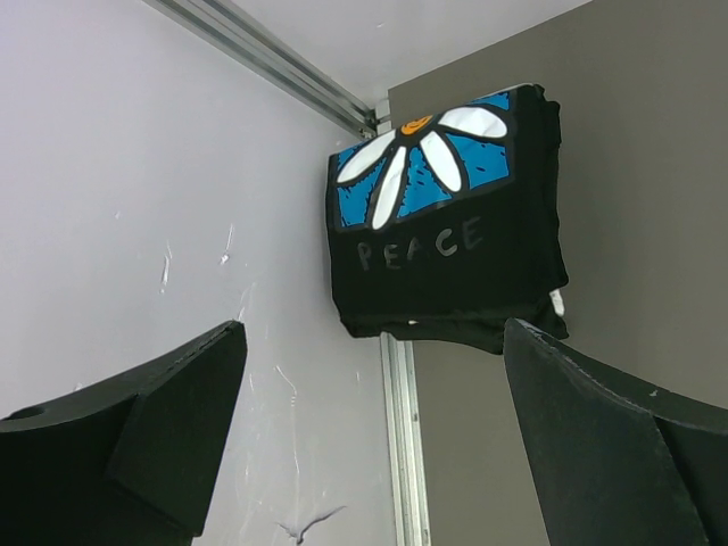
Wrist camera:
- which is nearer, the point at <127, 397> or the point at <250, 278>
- the point at <127, 397>
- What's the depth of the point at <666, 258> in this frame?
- 37.2 cm
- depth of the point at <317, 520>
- 43.4 cm
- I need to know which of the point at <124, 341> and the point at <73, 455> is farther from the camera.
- the point at <124, 341>
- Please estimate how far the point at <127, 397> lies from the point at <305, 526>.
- 40.1 cm
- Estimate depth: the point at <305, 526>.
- 42.0 cm
